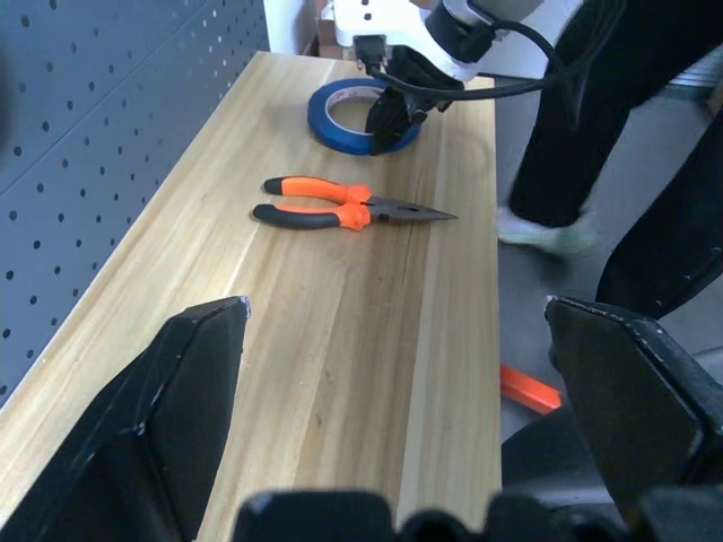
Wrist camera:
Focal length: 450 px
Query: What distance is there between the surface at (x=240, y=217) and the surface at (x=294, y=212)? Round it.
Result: About 5 centimeters apart.
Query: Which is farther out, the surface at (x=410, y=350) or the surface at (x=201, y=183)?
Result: It would be the surface at (x=201, y=183).
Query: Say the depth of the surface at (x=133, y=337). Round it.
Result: That's 29 centimeters.
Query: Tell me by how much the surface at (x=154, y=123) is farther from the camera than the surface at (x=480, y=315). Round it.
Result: About 5 centimeters.
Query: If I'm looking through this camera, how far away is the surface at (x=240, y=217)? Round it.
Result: Estimated at 37 centimeters.
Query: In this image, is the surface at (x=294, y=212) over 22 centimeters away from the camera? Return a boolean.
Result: true
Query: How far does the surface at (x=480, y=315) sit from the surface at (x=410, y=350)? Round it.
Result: approx 6 centimeters
